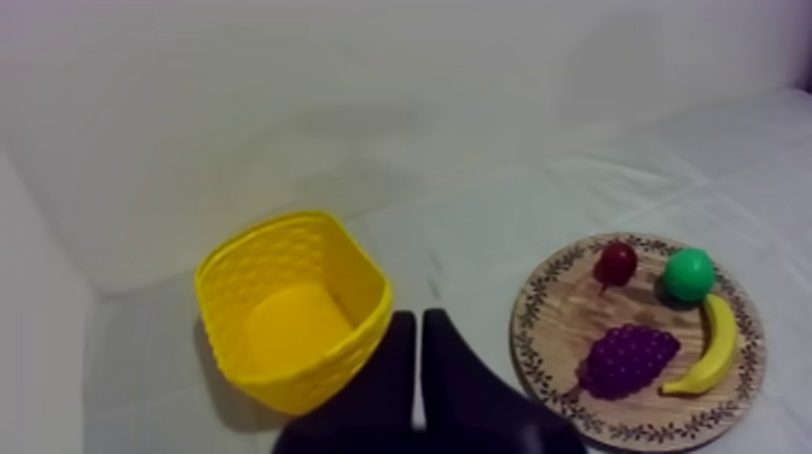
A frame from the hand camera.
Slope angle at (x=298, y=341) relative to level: 1 degree
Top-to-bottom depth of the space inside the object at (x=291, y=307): 4 inches
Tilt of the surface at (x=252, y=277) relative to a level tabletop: 84 degrees
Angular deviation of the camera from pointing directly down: 51 degrees
